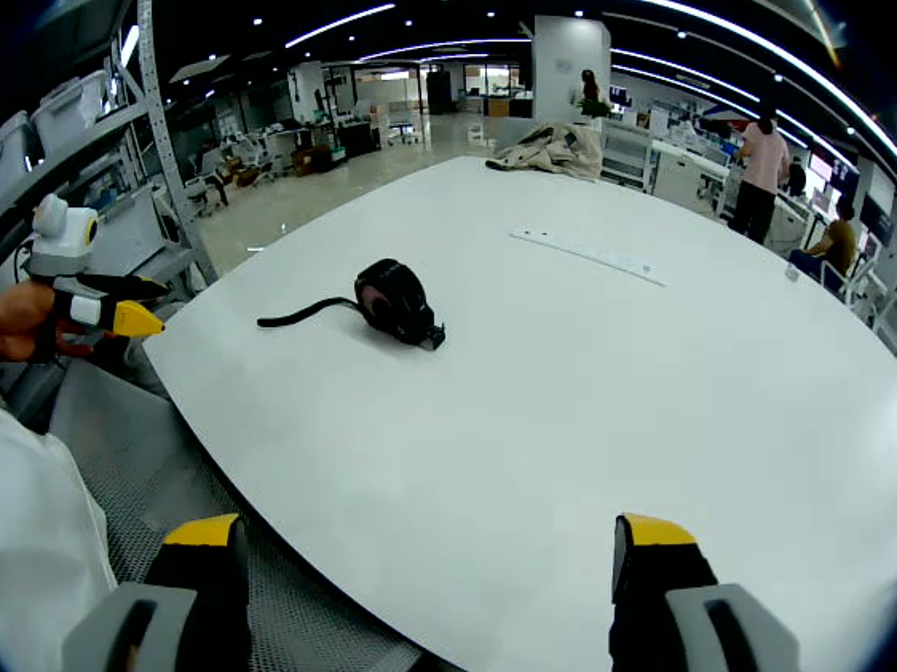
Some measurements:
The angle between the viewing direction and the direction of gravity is 48 degrees.
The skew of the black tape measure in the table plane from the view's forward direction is 82 degrees.
